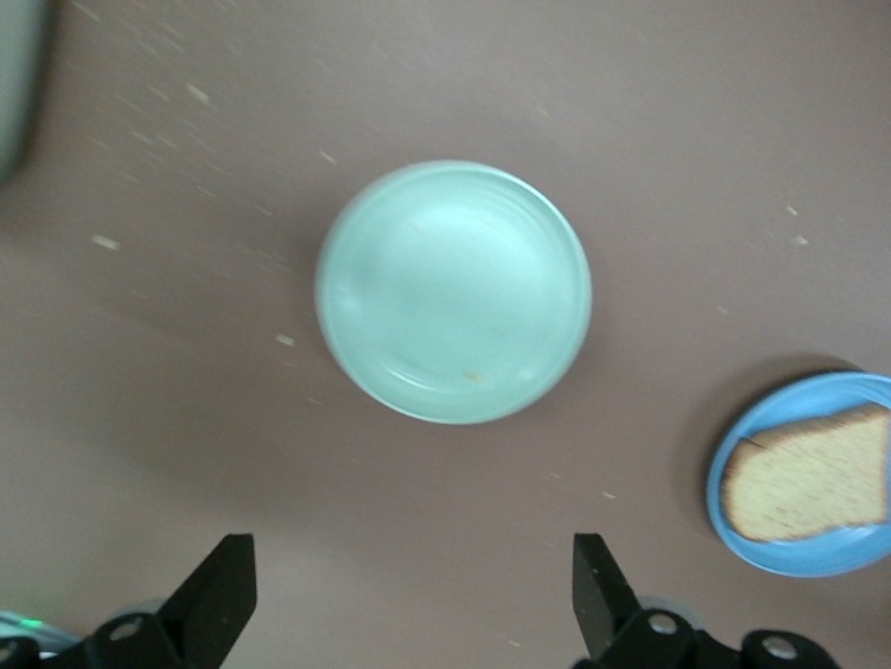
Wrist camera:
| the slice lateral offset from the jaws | 30.8 cm to the right. |
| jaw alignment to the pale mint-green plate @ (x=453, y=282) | 1.2 cm to the right, 8.5 cm up. |
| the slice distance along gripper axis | 28.3 cm. |
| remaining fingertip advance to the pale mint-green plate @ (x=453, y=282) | 26.2 cm. |
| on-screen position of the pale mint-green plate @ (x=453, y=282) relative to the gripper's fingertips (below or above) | Above. |
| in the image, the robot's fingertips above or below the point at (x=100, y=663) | Above. |
